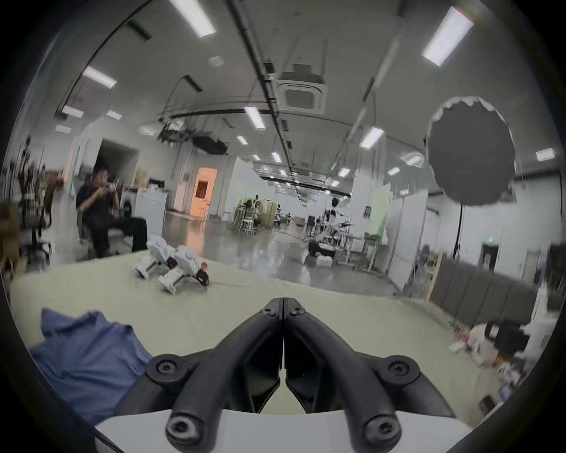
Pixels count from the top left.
Q1. Please report the distance between the lens and the surface at (x=370, y=227). (in meters)
A1. 3.97 m.

Q2. How far is the surface at (x=370, y=94) from me, looking through this camera? (in meters)
A2. 2.82 m.

Q3. Where along the depth axis is the surface at (x=405, y=133), counting from the camera? (in meters)
A3. 4.28 m.

Q4. What's the spatial distance between the surface at (x=405, y=133) and the surface at (x=368, y=156)? (in meters)
A4. 1.75 m.

Q5. Quick one: depth of the surface at (x=348, y=140)? (in meters)
A5. 5.45 m.

